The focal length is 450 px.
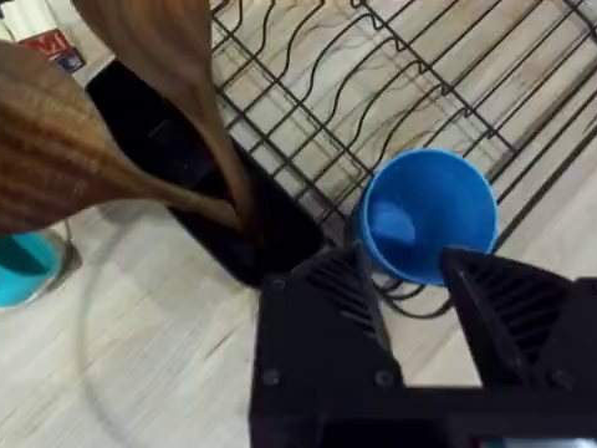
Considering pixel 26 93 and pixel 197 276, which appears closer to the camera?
pixel 26 93

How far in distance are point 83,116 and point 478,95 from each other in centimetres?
35.6

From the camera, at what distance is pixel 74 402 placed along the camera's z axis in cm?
34.0

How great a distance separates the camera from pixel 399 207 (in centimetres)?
34.6

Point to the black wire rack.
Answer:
(403, 87)

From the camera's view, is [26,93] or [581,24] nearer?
[26,93]

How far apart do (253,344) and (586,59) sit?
0.42 m

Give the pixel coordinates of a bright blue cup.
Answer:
(428, 212)

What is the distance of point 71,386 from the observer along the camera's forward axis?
34.2 centimetres

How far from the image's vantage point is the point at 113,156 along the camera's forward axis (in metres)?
0.20

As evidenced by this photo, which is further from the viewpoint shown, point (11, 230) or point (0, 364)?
point (0, 364)

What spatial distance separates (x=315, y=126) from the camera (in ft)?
1.30

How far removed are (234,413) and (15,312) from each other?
18.4 centimetres

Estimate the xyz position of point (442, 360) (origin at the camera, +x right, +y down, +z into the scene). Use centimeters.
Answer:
(12.2, 11.5, 38.2)

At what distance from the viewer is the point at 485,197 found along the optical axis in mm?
262

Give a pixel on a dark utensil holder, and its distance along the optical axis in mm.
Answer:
(223,237), 287 mm

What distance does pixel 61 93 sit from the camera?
17.7cm

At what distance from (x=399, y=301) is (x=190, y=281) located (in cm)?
17.5

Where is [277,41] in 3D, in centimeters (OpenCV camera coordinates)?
(-1.8, -16.2, 40.5)

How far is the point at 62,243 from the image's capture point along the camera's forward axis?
344mm
